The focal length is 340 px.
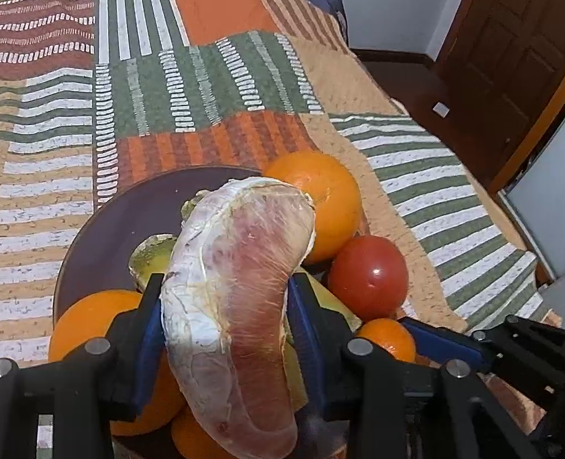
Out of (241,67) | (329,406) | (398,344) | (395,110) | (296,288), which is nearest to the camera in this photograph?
(329,406)

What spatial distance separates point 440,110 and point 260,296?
181.0 centimetres

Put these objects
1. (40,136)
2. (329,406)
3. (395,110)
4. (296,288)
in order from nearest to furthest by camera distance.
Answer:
(329,406) < (296,288) < (40,136) < (395,110)

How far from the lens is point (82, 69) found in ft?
0.872

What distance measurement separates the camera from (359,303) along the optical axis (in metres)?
0.170

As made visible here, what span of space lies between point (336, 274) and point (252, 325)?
0.082m

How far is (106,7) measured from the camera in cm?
32.2

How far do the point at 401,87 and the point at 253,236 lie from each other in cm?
178.3

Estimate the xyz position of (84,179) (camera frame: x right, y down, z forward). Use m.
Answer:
(-0.141, -0.034, 0.211)

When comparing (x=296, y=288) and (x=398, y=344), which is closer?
(x=296, y=288)

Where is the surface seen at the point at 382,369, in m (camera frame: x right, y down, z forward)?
(0.025, 0.034, 0.074)

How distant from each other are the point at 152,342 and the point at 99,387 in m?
0.024

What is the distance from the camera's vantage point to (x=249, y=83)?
0.939 ft

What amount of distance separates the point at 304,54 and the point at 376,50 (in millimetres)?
1607

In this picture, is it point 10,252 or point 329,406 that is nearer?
point 329,406

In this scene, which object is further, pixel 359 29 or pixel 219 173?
pixel 359 29

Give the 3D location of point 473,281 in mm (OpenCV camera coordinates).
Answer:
(155, 45, 240)

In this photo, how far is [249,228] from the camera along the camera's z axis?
11.5cm

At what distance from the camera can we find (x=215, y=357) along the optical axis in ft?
0.302

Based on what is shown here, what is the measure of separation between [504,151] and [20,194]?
201.7 centimetres

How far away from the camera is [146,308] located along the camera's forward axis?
9.4 centimetres

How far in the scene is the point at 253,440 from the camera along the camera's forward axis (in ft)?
0.310

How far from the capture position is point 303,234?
127 millimetres
